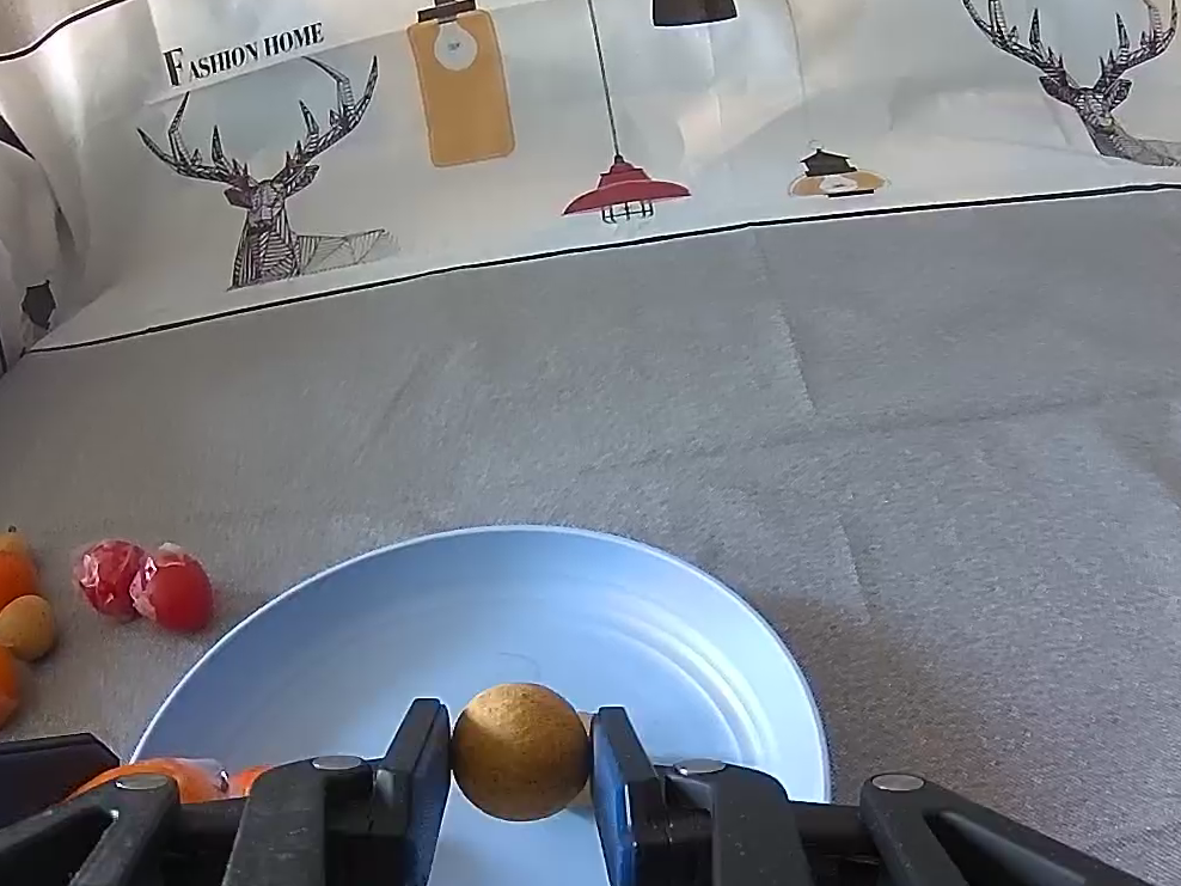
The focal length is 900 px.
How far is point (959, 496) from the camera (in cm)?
29.8
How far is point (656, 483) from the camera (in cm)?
34.0
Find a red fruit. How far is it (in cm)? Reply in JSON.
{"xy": [167, 590], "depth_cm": 31.8}
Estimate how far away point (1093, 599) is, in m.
0.248
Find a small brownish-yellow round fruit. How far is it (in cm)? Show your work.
Position in the image: (519, 746)
Endpoints: (520, 683), (520, 820)
Apparent span = 820 - 683 = 137 px
Real span: about 2.2 cm
Depth = focal length * real span / apparent span = 900 * 2.2 / 137 = 14.5 cm
